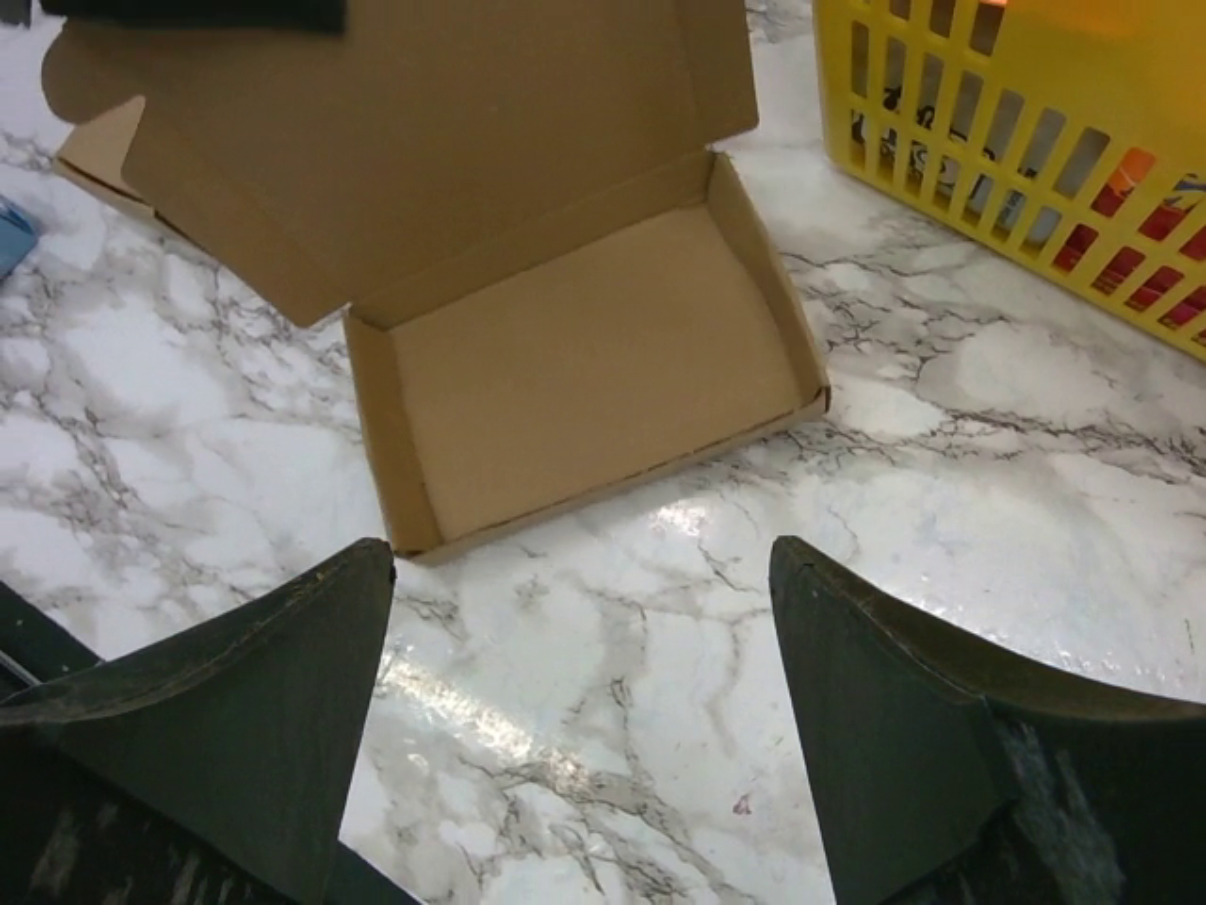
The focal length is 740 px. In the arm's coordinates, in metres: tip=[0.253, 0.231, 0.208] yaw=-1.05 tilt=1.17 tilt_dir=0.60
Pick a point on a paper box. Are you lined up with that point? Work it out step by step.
Paper box: at (585, 359)
Where the gripper would land if lowered straight down: (677, 621)
Offset right in the picture: about -0.040 m
Offset up in the picture: about 0.127 m
Picture right, in the arm's axes = (cos(yaw), sin(yaw)) = (cos(-1.05), sin(-1.05)) = (0.498, -0.867)
Picture up, in the arm's axes = (-sin(yaw), cos(yaw)) = (0.867, 0.498)
Move = offset right * picture right + offset up * picture up = -0.040 * (0.498, -0.867) + 0.127 * (0.867, 0.498) = (0.090, 0.098) m
New position = tip + move = (0.253, 0.231) + (0.090, 0.098) = (0.343, 0.329) m
Distance to move = sqrt(0.090^2 + 0.098^2) = 0.133 m
Lined up (within 0.02 m)? 0.133 >= 0.02, so no
